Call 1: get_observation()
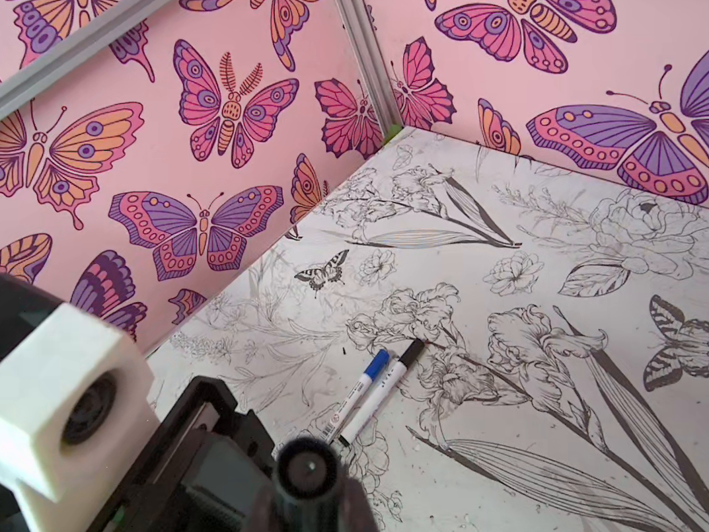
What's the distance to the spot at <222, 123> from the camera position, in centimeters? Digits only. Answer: 69.9
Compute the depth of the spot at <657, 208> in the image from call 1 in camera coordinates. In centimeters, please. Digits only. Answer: 53.2
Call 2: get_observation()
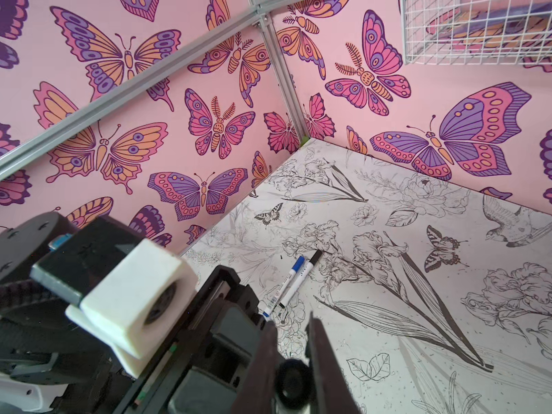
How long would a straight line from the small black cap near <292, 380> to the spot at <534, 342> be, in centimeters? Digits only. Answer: 42.7
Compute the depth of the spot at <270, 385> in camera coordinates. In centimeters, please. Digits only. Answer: 6.6
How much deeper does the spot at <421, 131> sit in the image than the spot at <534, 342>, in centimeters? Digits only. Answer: 19.4
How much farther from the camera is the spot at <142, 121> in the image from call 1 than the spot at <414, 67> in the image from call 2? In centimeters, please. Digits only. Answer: 20.6
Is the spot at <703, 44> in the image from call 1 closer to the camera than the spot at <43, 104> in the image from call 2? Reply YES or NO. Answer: YES
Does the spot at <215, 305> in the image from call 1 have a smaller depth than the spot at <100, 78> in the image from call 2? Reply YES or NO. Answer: NO
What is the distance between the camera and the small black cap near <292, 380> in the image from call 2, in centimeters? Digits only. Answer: 7.5
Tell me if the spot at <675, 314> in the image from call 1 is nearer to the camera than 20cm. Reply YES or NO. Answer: NO
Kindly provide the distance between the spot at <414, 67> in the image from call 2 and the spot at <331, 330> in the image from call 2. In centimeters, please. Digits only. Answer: 48.3
